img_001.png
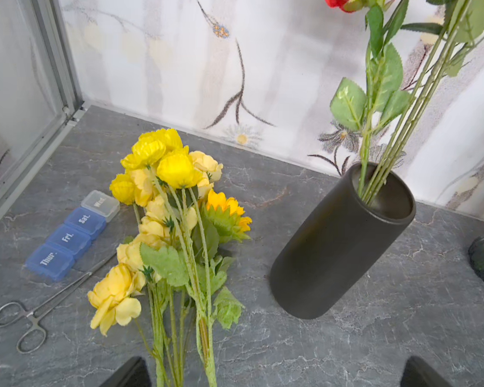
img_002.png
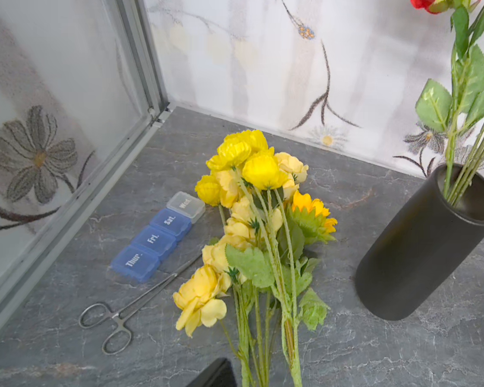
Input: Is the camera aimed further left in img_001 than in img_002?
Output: No.
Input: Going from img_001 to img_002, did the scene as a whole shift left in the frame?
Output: No.
